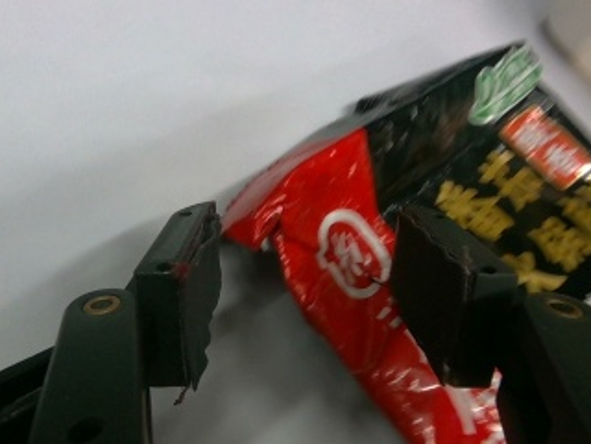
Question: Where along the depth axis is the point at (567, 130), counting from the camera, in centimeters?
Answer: Approximately 15.7 cm

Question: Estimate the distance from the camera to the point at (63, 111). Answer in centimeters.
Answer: Approximately 12.4 cm

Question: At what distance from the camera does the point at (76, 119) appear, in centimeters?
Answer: Approximately 12.4 cm

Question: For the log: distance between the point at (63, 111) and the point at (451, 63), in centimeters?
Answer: Approximately 16.9 cm

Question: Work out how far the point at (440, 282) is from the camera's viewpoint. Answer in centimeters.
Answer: Approximately 7.8 cm

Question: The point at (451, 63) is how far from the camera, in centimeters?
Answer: Approximately 19.4 cm

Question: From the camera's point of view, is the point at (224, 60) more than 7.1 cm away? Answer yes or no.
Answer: Yes

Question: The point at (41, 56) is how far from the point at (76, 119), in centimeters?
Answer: Approximately 2.8 cm

